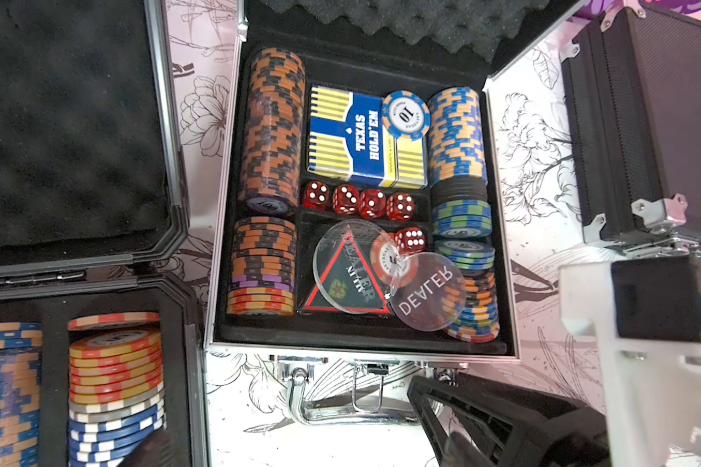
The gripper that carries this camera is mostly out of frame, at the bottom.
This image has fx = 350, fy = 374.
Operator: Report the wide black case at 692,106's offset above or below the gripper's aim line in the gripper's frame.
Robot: It's 2.4 inches up.
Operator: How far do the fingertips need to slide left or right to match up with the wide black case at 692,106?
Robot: I'd say 12.5 inches to the right.
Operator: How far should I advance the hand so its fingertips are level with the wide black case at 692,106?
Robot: 9.6 inches along the approach axis.
